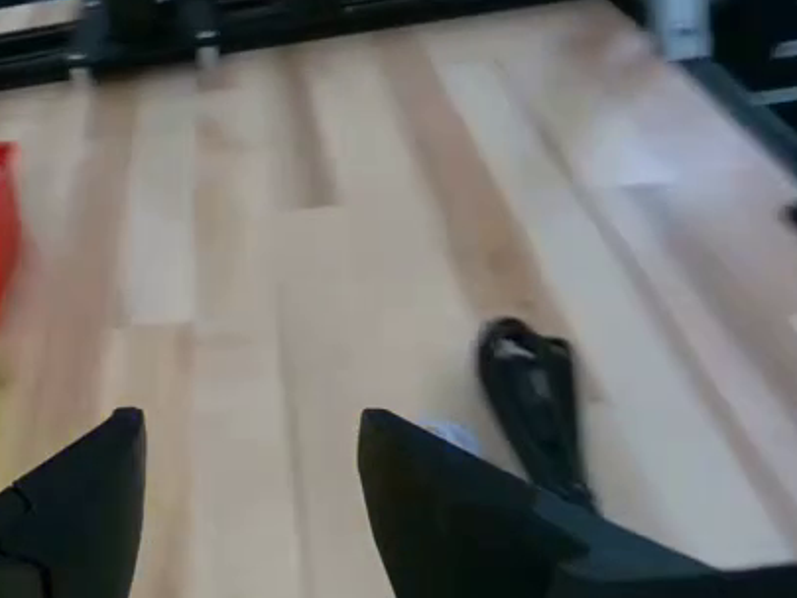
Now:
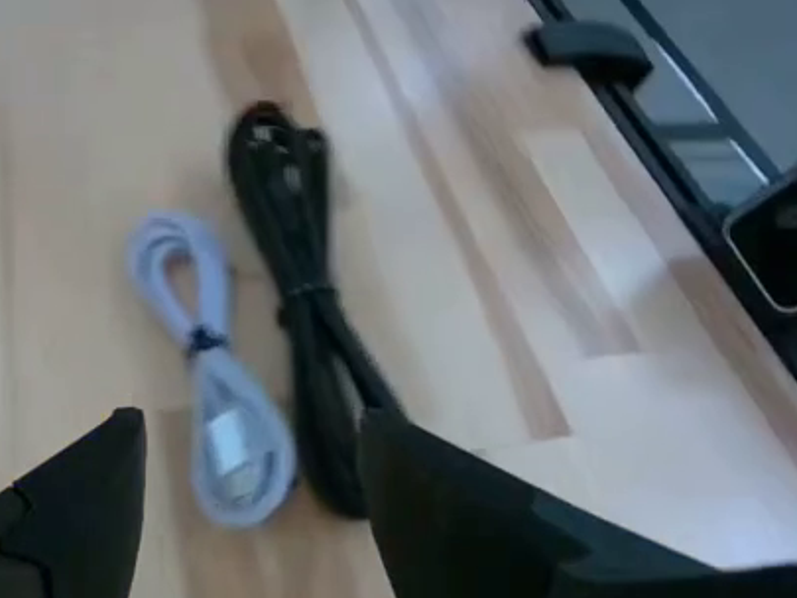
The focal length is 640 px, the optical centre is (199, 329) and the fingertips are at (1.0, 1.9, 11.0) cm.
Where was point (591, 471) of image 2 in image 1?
out of view
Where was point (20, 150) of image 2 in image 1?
[300, 363]
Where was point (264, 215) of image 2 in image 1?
[514, 421]
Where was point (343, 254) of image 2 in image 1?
[596, 451]
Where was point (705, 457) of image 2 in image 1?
out of view
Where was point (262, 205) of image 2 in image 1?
[512, 413]
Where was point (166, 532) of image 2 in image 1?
out of view
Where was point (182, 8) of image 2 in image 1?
[427, 232]
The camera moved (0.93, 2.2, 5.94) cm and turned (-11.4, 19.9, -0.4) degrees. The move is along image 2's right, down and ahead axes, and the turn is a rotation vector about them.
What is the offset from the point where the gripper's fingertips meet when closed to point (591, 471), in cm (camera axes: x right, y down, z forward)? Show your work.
Match in image 1: out of view, so can't triangulate
Depth ~ 20.2 cm
Right of the camera = (x - centre x) * depth / focal length = (591 - 199) * 20.2 / 640 = 12.4 cm
Down from the camera = (y - centre y) * depth / focal length = (471 - 329) * 20.2 / 640 = 4.5 cm
From the fingertips = (right, down, depth) - fingertips = (12.4, 4.5, 20.2) - (1.0, 1.9, 11.0) = (11.4, 2.6, 9.2) cm
Between the fingers? no
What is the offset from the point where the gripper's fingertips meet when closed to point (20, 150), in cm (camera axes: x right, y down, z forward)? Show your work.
Match in image 1: (300, 363)
Lens distortion: small
Corrected for the turn = (300, 363) rotated by (11.4, -19.9, 0.4) degrees = (75, 233)
Disparity in y = 233 - 150 = 83 px
Pixels from centre = 233 - 329 = -96 px
Depth = (focal length * move down - pixels from centre * move ahead) / disparity = (640 * 2.2 - (-96) * 5.94) / 83 = (1408 - (-570.24)) / 83 = 1978.24 / 83 = 23.8 cm
Right of the camera = (x - centre x) * depth / focal length = (20 - 199) * 23.8 / 640 = -6.7 cm
Down from the camera = (y - centre y) * depth / focal length = (150 - 329) * 23.8 / 640 = -6.7 cm
From the fingertips = (right, down, depth) - fingertips = (-6.7, -6.7, 23.8) - (1.0, 1.9, 11.0) = (-7.7, -8.6, 12.8) cm
Between the fingers? no
